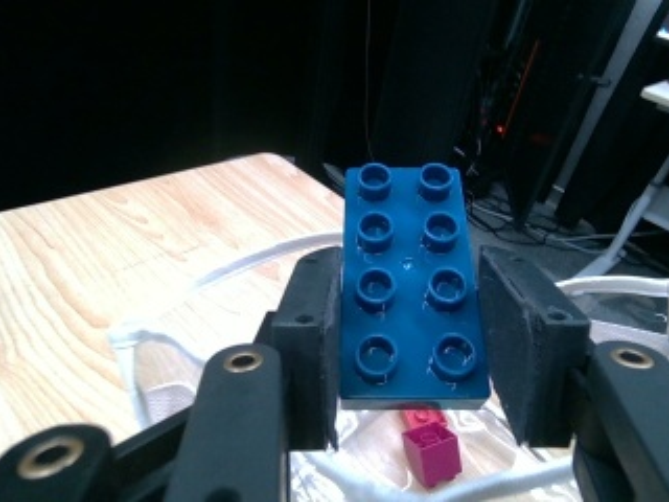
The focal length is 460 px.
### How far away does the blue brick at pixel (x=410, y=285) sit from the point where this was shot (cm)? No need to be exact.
11

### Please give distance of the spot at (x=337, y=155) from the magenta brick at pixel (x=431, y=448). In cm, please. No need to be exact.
156

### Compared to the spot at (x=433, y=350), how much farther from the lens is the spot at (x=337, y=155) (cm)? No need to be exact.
169

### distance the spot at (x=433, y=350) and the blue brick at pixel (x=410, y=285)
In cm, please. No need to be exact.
2

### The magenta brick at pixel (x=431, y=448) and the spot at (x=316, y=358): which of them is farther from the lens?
magenta brick at pixel (x=431, y=448)

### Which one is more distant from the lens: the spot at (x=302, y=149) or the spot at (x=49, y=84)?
spot at (x=302, y=149)

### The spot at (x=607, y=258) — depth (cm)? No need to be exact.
168

